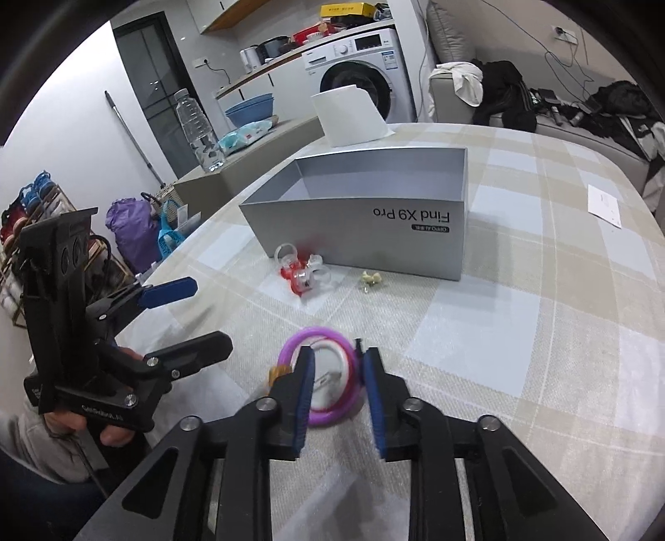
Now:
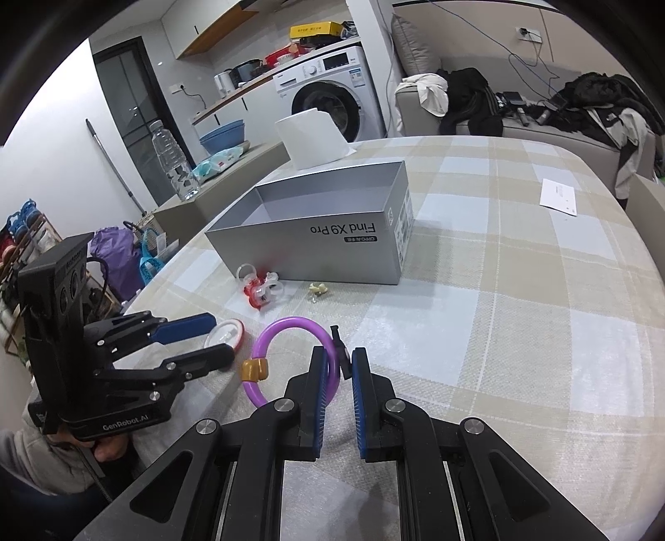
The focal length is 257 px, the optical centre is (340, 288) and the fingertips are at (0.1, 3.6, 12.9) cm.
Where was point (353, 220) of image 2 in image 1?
[426, 207]
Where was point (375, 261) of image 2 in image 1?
[439, 253]
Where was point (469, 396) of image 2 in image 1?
[531, 409]
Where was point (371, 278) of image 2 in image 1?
[431, 271]
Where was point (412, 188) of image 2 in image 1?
[469, 178]
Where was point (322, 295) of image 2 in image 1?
[376, 286]
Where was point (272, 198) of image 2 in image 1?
[314, 173]
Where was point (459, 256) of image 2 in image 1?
[519, 257]
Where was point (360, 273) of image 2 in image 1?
[420, 265]
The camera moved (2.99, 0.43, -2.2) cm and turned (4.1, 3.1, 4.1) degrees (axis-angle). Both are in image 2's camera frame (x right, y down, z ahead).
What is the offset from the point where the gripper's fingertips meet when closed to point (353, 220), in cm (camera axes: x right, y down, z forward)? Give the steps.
In image 1: (426, 207)
Lens distortion: too large to triangulate
Depth by eye ≈ 16.3 cm
Right of the camera = (x - centre x) * depth / focal length = (353 - 340) * 16.3 / 257 = 0.8 cm
Down from the camera = (y - centre y) * depth / focal length = (220 - 288) * 16.3 / 257 = -4.3 cm
From the fingertips = (right, down, depth) - fingertips = (0.8, -4.3, 16.3) - (0.1, 3.6, 12.9) = (0.7, -7.9, 3.4) cm
Between the fingers? no
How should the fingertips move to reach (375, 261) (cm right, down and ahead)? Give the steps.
In image 1: (439, 253)
Lens distortion: too large to triangulate
Depth by eye ≈ 18.2 cm
Right of the camera = (x - centre x) * depth / focal length = (375 - 340) * 18.2 / 257 = 2.5 cm
Down from the camera = (y - centre y) * depth / focal length = (261 - 288) * 18.2 / 257 = -1.9 cm
From the fingertips = (right, down, depth) - fingertips = (2.5, -1.9, 18.2) - (0.1, 3.6, 12.9) = (2.4, -5.5, 5.3) cm
Between the fingers? no
